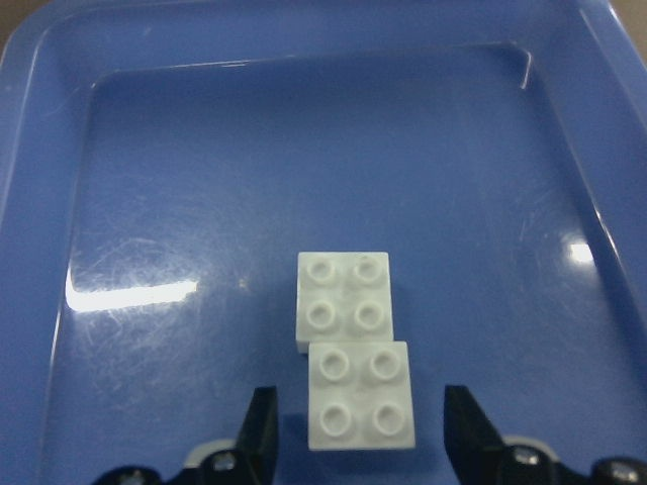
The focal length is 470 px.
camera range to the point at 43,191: 0.185 meters
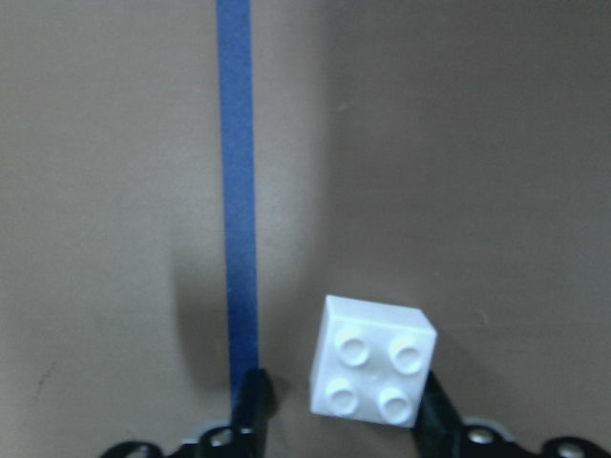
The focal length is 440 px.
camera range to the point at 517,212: 0.145 meters
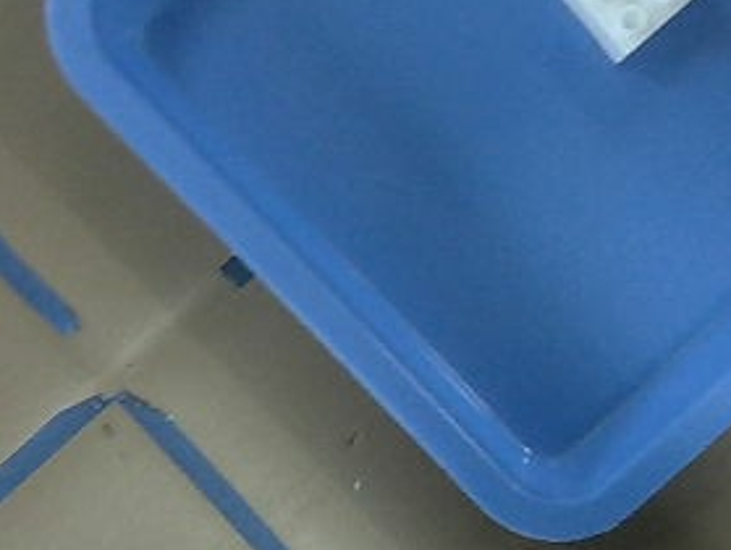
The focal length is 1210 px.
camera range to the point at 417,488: 0.446 meters
